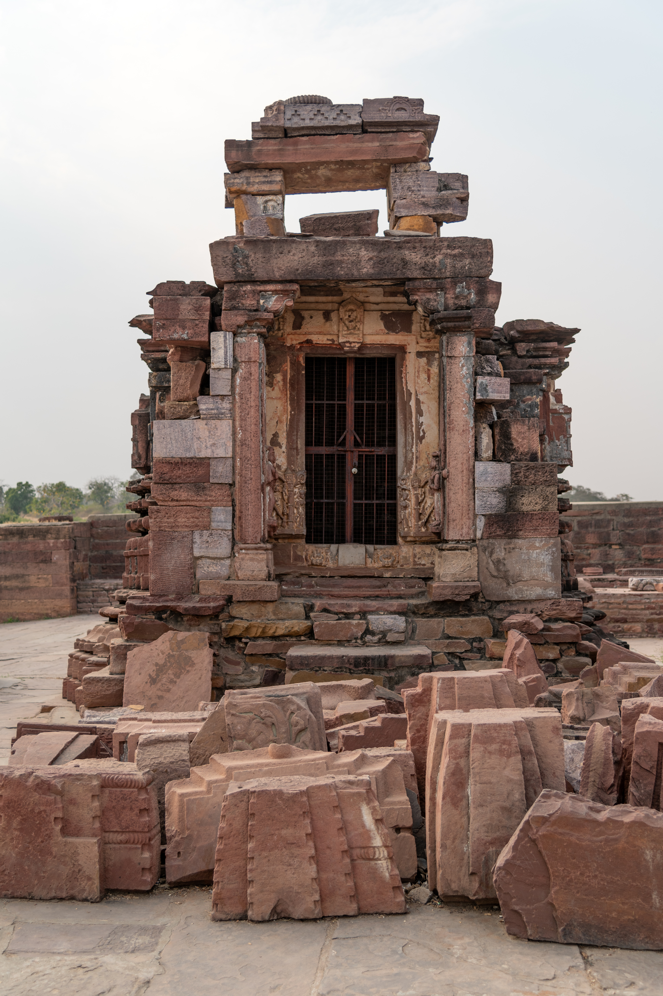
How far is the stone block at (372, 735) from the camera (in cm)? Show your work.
Opposite edges: (338, 735), (407, 728)
True span ~ 37.1 cm
Apparent span = sqrt((407 - 338)**2 + (735 - 728)**2) = 69 px
Focal length ~ 770 px
Distance = focal length * true span / apparent span = 770 * 37.1 / 69 = 414.0 cm
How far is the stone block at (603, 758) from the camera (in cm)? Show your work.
Opposite edges: (608, 726), (596, 802)
True span ~ 34.8 cm
Apparent span = sqrt((608 - 596)**2 + (802 - 726)**2) = 77 px
Distance = focal length * true span / apparent span = 770 * 34.8 / 77 = 348.0 cm
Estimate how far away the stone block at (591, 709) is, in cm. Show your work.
Opposite edges: (561, 708), (618, 708)
True span ~ 35.2 cm
Apparent span = 618 - 561 = 57 px
Distance = focal length * true span / apparent span = 770 * 35.2 / 57 = 475.5 cm
